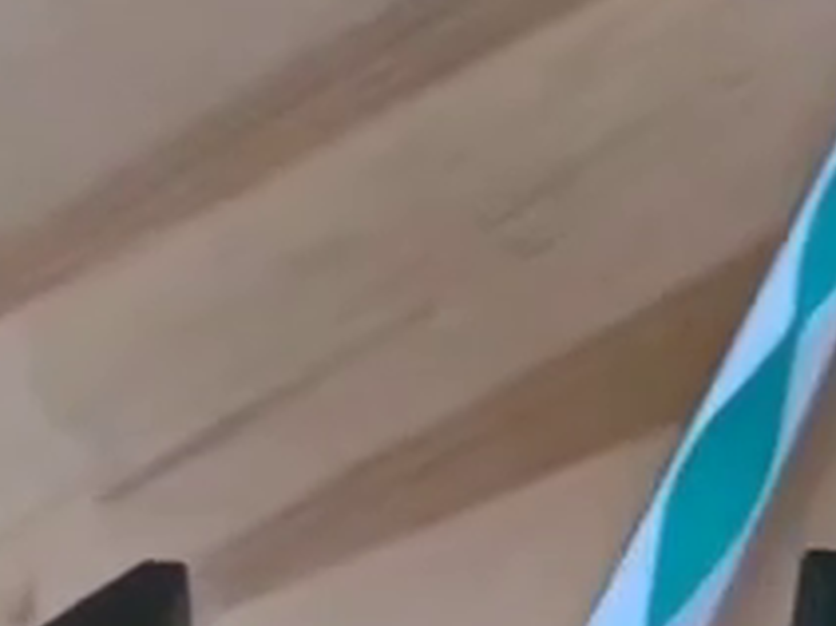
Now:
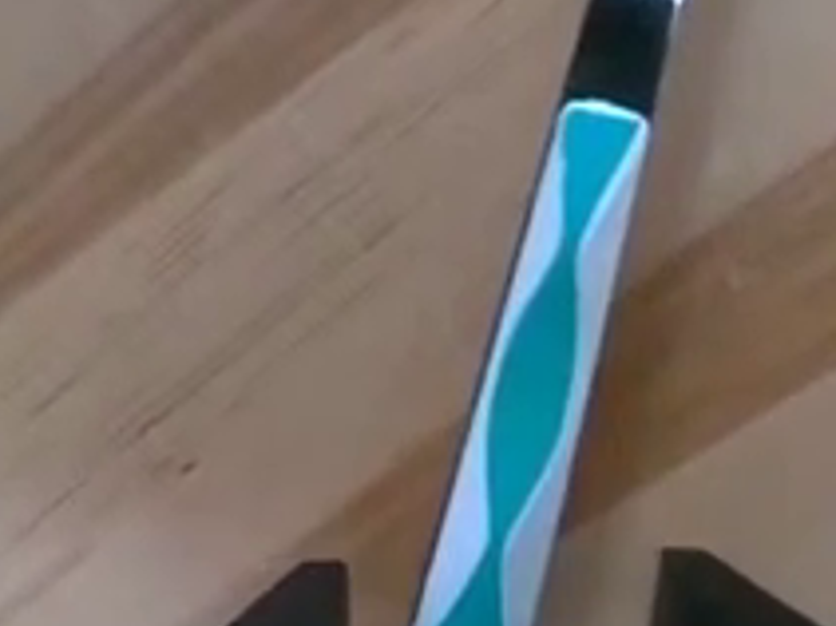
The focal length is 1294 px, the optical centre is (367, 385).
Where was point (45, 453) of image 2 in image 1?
[419, 222]
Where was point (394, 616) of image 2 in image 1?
[680, 396]
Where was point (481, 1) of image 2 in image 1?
out of view
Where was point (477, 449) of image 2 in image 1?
[792, 253]
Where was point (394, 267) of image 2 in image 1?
[742, 108]
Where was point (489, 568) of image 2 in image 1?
[787, 348]
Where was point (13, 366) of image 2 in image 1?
[410, 145]
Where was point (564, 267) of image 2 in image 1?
out of view
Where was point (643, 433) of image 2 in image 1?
out of view
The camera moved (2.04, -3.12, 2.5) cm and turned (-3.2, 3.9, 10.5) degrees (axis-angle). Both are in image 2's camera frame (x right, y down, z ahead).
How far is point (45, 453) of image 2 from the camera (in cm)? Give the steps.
In image 1: (419, 222)
Lens distortion: small
Corrected for the turn = (419, 222) rotated by (3.2, -3.9, -10.5) degrees = (294, 150)
Shift in y = 150 - 453 = -303 px
Pixels from centre = 150 - 385 = -235 px
Depth = (focal length * move down - pixels from centre * move ahead) / shift = (1294 * (-3.12) - (-235) * 2.5) / (-303) = (-4037.28 - (-587.5)) / (-303) = -3449.78 / (-303) = 11.4 cm
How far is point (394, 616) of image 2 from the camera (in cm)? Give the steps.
In image 1: (680, 396)
Lens distortion: small
Corrected for the turn = (680, 396) rotated by (3.2, -3.9, -10.5) degrees = (579, 276)
Shift in y = 276 - 616 = -340 px
Pixels from centre = 276 - 385 = -109 px
Depth = (focal length * move down - pixels from centre * move ahead) / shift = (1294 * (-3.12) - (-109) * 2.5) / (-340) = (-4037.28 - (-272.5)) / (-340) = -3764.78 / (-340) = 11.1 cm
